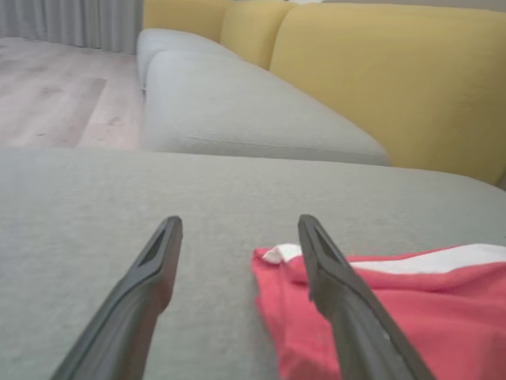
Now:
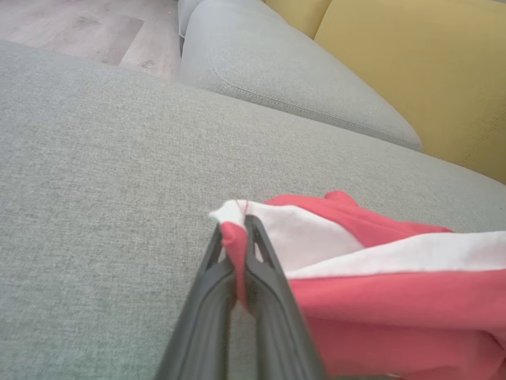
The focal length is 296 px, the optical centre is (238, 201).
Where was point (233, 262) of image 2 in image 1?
moved
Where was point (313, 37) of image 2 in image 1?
[268, 68]
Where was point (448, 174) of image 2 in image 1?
[410, 187]
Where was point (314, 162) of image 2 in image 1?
[265, 214]
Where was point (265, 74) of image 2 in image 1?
[220, 118]
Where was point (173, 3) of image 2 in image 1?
[132, 57]
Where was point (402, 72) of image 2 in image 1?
[355, 87]
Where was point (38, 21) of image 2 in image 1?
[2, 100]
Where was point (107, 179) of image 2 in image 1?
[35, 293]
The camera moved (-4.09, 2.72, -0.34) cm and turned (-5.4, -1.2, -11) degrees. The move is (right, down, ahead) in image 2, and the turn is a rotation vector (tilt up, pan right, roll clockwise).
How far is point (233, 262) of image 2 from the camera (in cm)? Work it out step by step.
Same point in image 1: it moved, so can't triangulate
Depth ≈ 8.4 cm
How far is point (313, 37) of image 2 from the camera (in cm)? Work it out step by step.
Same point in image 1: (268, 68)
Lens distortion: small
Corrected for the turn = (268, 68) rotated by (5.4, 1.2, 11) degrees = (305, 42)
Disparity in x = 305 − 313 = -8 px, too small to triangulate
Depth ≈ 152.0 cm
